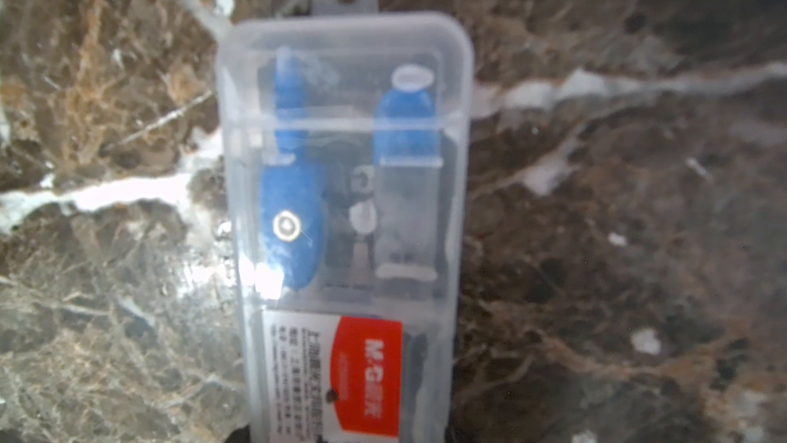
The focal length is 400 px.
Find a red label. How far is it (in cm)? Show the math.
Position in the image: (368, 341)
Endpoints: (363, 433), (368, 318)
Size in pixels = √((368 − 363)² + (433 − 318)²) = 115 px
Real size ≈ 2.2 cm
Depth = focal length × real size / size in pixels = 400 × 2.2 / 115 = 7.7 cm
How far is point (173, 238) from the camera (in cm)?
9.5
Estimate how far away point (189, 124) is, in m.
0.09
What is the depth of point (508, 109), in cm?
7.4
